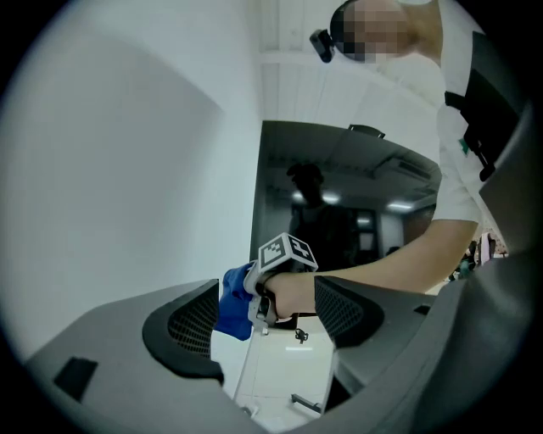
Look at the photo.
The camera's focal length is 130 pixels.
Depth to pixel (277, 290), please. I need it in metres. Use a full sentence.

The depth at pixel (277, 290) is 0.18m.

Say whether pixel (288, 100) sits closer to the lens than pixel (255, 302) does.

no

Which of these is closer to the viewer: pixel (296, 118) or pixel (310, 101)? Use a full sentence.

Between pixel (296, 118) and pixel (310, 101), the one closer to the camera is pixel (310, 101).

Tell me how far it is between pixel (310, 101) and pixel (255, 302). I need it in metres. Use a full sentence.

The vector from pixel (310, 101) to pixel (255, 302) has a length of 1.92m.

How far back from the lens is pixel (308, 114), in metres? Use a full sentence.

The depth at pixel (308, 114) is 1.41m.

